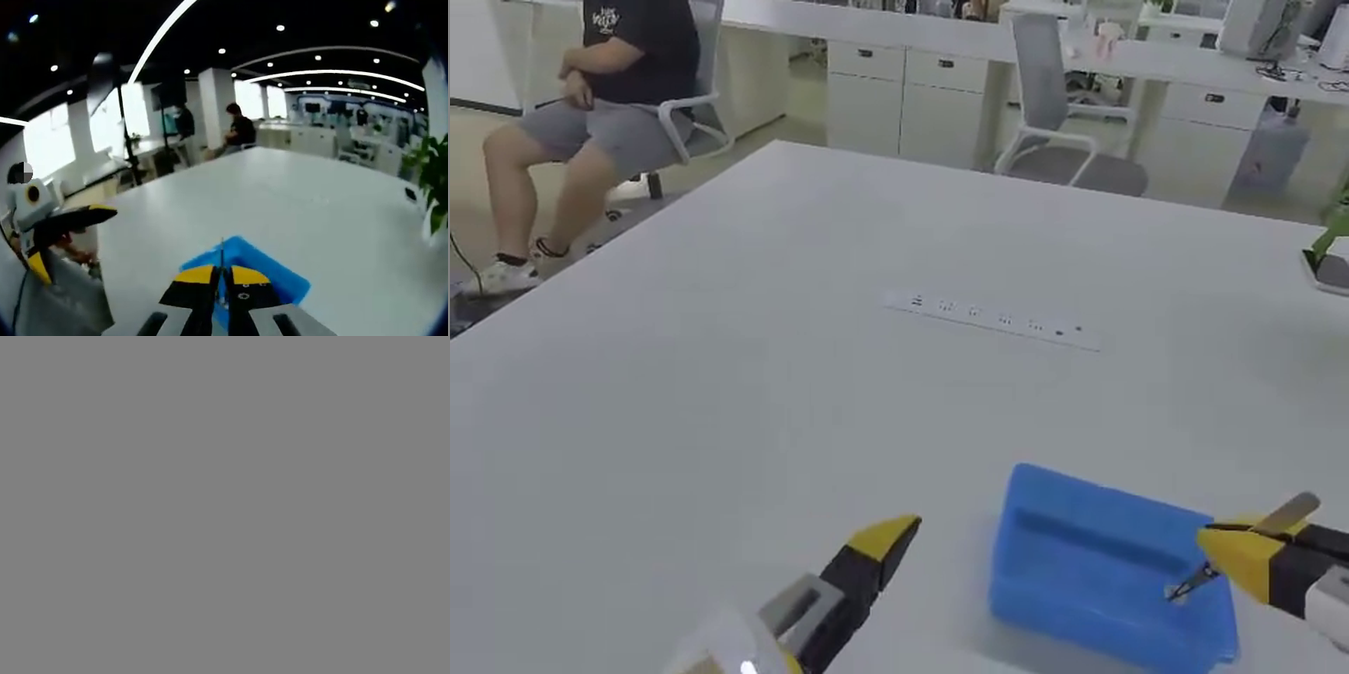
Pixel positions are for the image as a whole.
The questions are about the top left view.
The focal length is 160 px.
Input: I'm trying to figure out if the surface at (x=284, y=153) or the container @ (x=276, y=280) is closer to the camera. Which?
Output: container @ (x=276, y=280)
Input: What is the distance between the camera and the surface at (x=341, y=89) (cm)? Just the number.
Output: 386.5
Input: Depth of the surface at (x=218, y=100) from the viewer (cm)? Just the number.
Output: 357.3
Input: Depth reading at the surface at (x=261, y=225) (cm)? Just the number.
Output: 38.2
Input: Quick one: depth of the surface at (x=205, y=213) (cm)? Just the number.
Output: 46.3
